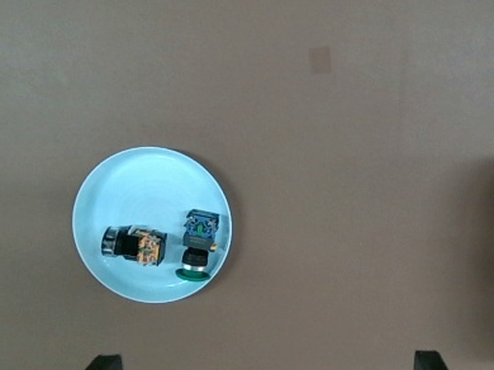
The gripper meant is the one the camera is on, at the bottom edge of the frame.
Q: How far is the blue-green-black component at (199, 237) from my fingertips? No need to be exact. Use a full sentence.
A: The blue-green-black component at (199, 237) sits 41 cm from the gripper's fingertips.
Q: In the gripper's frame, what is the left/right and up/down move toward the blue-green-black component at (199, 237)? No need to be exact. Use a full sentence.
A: The alignment correction needed for the blue-green-black component at (199, 237) in the end effector's frame is 11 cm to the left and 4 cm down.
